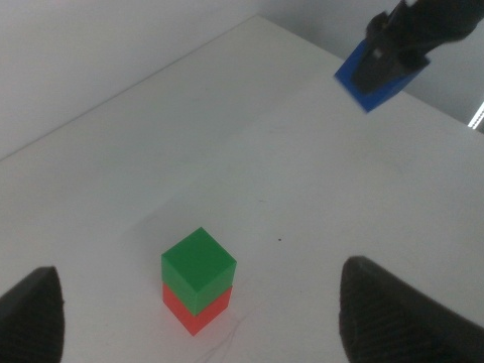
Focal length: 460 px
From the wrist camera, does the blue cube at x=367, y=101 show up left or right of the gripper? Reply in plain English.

Horizontally, the blue cube at x=367, y=101 is offset from the gripper to the right.

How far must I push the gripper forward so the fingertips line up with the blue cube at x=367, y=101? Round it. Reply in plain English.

The approach depth from the fingertips to the blue cube at x=367, y=101 is about 29 centimeters.

